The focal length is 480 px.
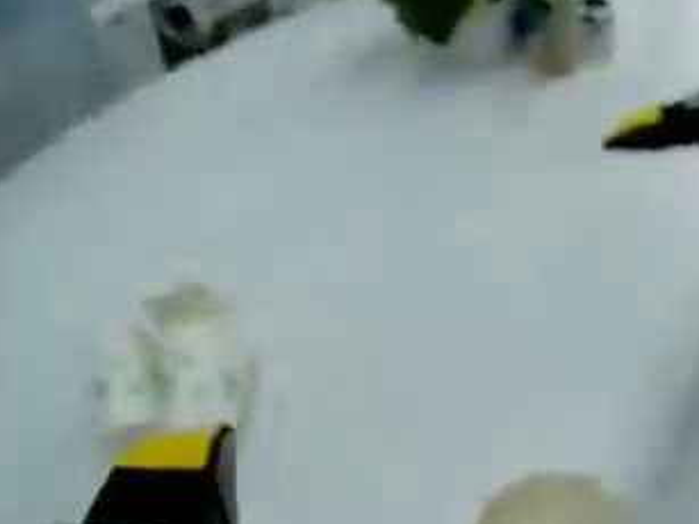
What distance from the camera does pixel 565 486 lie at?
0.184 m

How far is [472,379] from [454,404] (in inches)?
0.97

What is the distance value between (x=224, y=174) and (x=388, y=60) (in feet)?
1.242

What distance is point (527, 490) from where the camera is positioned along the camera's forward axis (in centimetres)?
18.8

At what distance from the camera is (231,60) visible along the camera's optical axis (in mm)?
971

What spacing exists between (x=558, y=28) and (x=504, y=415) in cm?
57.6

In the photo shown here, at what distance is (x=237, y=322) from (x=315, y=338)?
0.079m

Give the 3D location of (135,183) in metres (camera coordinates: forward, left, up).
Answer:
(0.653, 0.318, 0.104)

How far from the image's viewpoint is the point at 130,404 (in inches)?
12.58

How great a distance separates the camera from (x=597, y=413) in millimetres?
290

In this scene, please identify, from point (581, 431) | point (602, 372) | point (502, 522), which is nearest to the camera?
point (502, 522)

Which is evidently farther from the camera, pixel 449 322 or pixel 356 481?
pixel 449 322

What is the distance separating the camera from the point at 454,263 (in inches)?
16.66

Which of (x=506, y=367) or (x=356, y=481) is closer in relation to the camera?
(x=356, y=481)

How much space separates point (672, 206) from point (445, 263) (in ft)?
0.808

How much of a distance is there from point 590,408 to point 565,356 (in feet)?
0.158

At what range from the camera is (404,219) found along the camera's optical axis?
1.573 feet

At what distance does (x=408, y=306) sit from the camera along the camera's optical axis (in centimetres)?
39.8

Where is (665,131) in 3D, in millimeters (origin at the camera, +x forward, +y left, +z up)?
(257, -202, 85)

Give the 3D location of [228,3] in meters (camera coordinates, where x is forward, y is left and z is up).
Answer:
(2.528, 0.795, 1.473)

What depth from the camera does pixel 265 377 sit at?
0.378 meters

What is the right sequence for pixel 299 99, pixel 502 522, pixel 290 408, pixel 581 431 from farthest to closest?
pixel 299 99 > pixel 290 408 > pixel 581 431 > pixel 502 522

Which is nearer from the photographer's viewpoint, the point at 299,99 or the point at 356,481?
the point at 356,481
